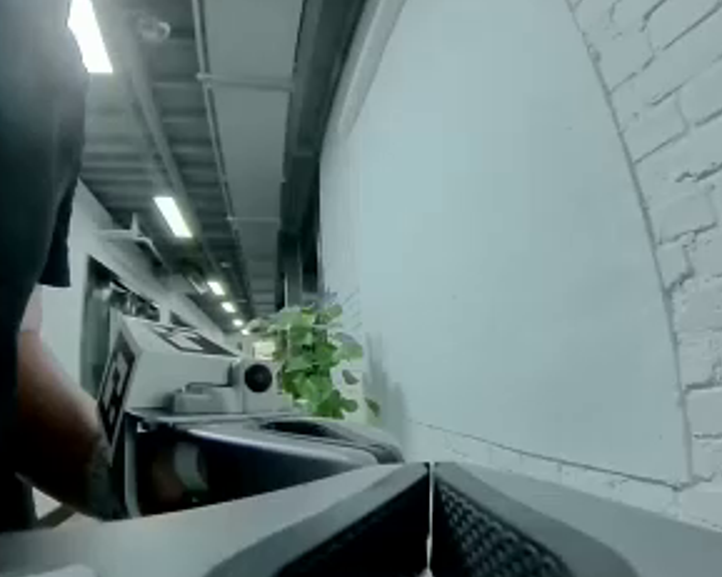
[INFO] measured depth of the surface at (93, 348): 3410mm
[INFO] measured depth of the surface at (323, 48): 1991mm
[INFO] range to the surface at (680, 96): 326mm
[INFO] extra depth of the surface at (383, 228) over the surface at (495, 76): 751mm
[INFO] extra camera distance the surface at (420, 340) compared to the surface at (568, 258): 585mm
